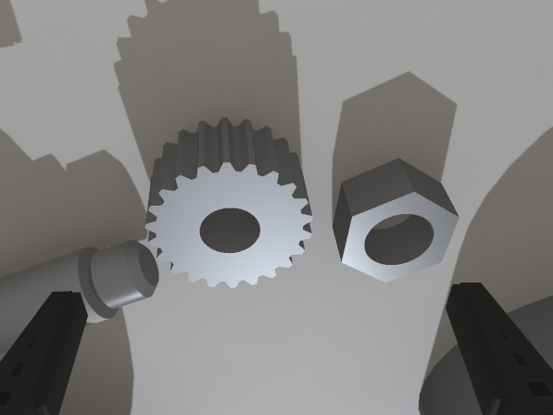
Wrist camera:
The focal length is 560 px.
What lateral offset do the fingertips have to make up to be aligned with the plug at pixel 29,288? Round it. About 2 inches left, I think.
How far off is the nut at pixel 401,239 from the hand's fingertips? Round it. Around 2 inches to the nut at pixel 401,239.
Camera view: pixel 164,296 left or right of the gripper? My answer: left.
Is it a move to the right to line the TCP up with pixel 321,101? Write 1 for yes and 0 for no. 1
